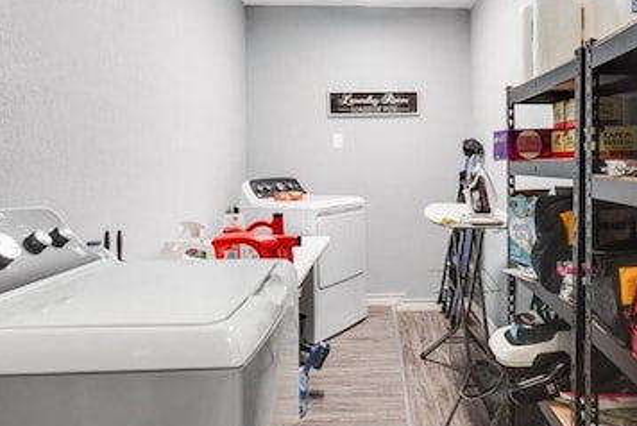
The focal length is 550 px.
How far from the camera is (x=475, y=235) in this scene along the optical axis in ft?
9.99

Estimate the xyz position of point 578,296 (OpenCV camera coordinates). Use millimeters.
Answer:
(674, 214, 1366)

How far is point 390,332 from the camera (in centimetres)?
400

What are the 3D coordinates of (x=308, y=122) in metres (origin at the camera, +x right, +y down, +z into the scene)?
(-0.07, -0.77, 4.61)

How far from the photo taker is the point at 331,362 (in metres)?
3.48

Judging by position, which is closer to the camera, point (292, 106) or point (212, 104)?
point (212, 104)

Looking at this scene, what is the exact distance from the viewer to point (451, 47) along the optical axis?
446 centimetres

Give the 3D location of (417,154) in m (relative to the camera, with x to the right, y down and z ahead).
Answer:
(0.85, -0.50, 4.56)

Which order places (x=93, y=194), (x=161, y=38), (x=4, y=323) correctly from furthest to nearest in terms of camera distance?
(x=161, y=38) → (x=93, y=194) → (x=4, y=323)

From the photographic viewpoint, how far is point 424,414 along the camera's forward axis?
275cm

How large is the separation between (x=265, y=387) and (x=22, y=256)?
1.80ft

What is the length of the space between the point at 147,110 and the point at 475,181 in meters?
1.66

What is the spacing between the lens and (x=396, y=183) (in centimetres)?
460

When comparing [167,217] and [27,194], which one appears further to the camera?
[167,217]

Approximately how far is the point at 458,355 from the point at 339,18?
2.81 meters

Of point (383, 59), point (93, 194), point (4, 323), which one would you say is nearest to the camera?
point (4, 323)

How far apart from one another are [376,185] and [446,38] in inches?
54.1

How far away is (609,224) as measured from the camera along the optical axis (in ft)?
5.02

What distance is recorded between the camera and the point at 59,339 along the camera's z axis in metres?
0.73

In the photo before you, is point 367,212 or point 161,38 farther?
point 367,212

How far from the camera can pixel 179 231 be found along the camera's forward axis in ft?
10.2

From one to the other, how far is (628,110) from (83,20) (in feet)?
6.41

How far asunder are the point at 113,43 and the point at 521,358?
77.6 inches
